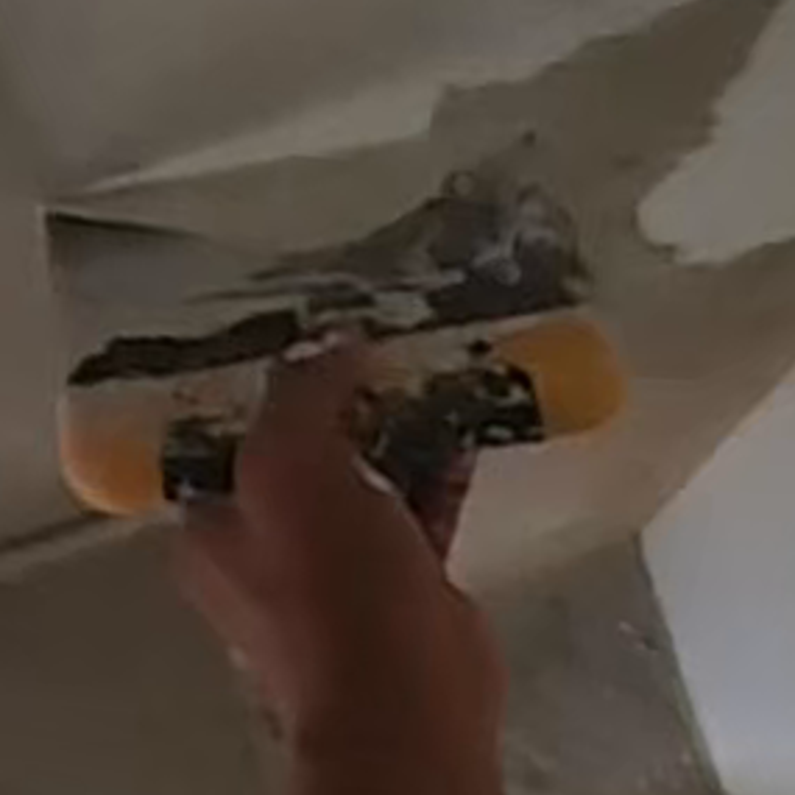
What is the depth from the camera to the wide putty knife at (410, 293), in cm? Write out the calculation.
Edges: (73, 498), (586, 274)
Actual size parallel to the image plane: about 15.3 cm
Size in pixels = sqrt((586 - 73)^2 + (498 - 274)^2) = 560 px
Focal length: about 2040 px
Distance from the camera = focal length * actual size / size in pixels = 2040 * 15.3 / 560 = 55.7 cm
